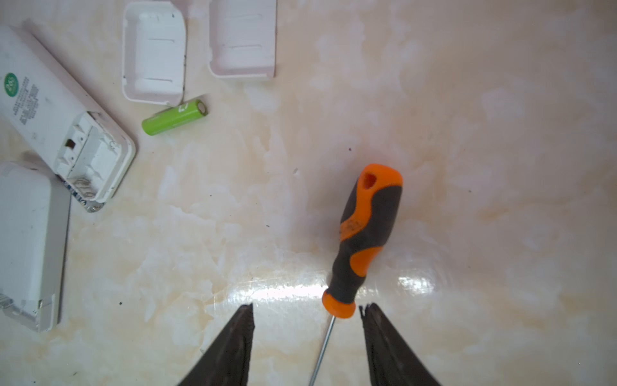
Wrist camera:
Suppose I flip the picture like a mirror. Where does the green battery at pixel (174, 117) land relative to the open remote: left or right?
left

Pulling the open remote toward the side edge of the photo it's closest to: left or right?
left

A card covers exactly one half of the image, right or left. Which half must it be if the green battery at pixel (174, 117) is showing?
right

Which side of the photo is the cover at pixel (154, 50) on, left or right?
left

